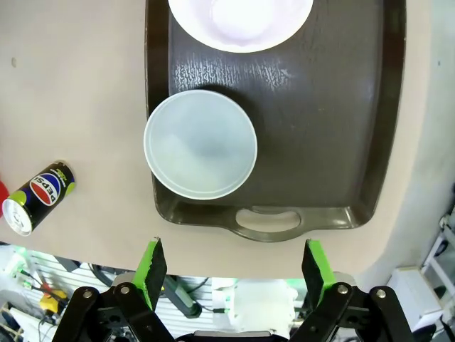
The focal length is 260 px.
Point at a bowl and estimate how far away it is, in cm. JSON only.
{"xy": [200, 144], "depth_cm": 29.8}
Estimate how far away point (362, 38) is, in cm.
24.6
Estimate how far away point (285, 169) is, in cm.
31.8
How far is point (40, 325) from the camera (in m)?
0.681
